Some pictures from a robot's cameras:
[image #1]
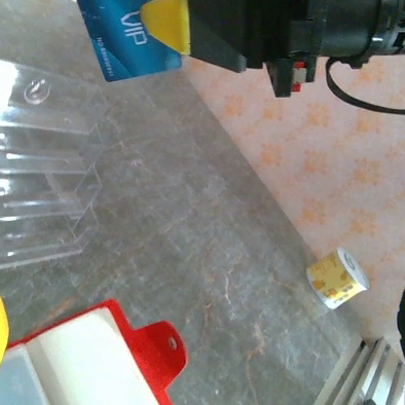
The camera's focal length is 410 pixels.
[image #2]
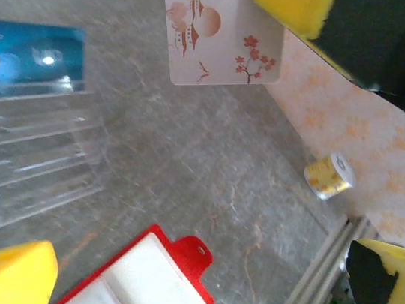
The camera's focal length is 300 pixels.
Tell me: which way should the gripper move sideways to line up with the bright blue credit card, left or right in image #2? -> left
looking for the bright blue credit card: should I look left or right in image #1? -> left
